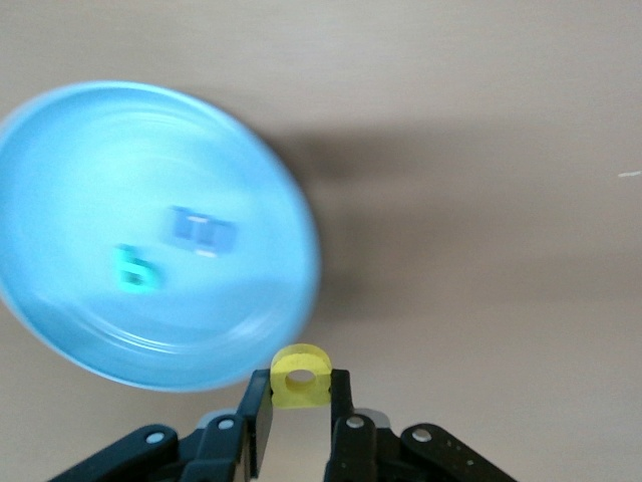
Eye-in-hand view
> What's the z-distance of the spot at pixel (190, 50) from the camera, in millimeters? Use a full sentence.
The camera is separated from the spot at pixel (190, 50) by 211 millimeters.
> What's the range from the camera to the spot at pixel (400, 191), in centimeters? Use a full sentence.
The camera is separated from the spot at pixel (400, 191) by 24.0 centimeters.
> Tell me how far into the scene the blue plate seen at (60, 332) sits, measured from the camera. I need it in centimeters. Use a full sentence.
The camera sees the blue plate seen at (60, 332) at a depth of 25.8 centimeters.
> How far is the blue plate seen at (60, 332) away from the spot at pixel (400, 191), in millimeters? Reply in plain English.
Straight-line distance, the blue plate seen at (60, 332) to the spot at pixel (400, 191): 242 millimeters.
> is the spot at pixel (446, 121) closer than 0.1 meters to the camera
No
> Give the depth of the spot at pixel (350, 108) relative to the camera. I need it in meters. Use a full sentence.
In this image, the depth of the spot at pixel (350, 108) is roughly 0.222 meters.
